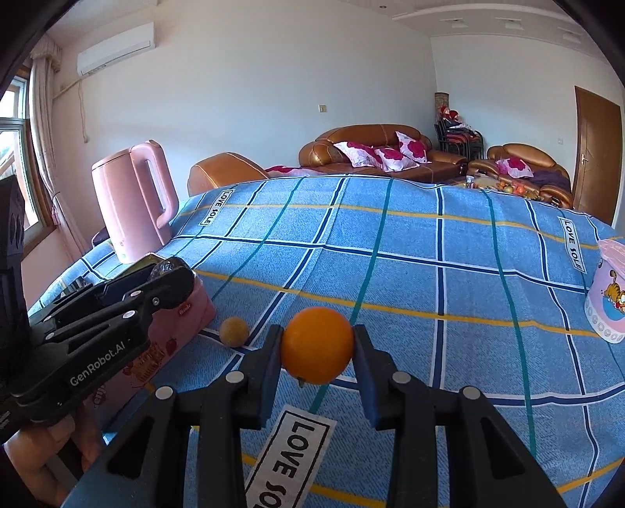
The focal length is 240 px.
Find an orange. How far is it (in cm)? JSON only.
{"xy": [317, 339], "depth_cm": 10.3}
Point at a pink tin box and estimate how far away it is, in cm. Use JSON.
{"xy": [172, 328], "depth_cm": 18.3}
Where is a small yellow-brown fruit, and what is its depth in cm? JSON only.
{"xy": [233, 330], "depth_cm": 18.6}
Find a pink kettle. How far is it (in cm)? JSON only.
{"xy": [135, 215], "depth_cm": 34.4}
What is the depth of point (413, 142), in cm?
252.4
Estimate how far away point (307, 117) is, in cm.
225.8
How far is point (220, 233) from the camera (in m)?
0.37
